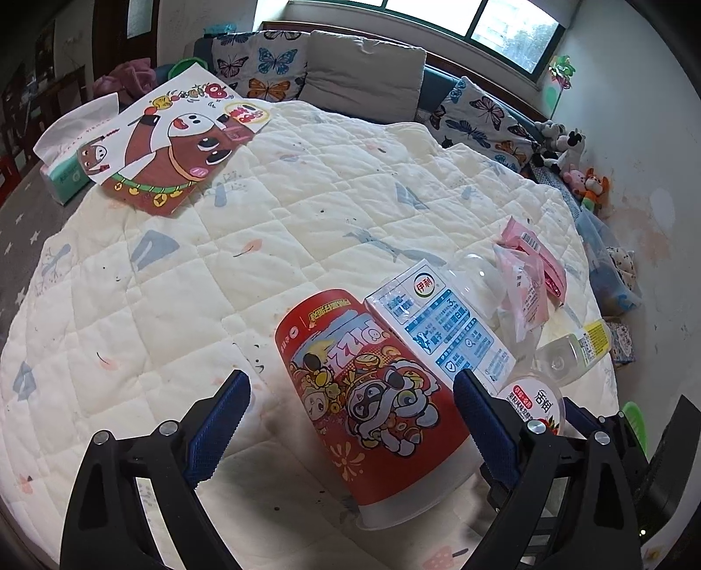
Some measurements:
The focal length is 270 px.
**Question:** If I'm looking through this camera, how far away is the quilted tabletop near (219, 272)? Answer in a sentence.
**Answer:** The depth of the quilted tabletop near (219, 272) is 20.1 cm.

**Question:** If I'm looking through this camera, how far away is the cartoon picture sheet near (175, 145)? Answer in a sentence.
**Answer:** The depth of the cartoon picture sheet near (175, 145) is 23.7 cm.

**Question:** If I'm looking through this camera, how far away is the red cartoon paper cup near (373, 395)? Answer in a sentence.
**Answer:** The depth of the red cartoon paper cup near (373, 395) is 10.9 cm.

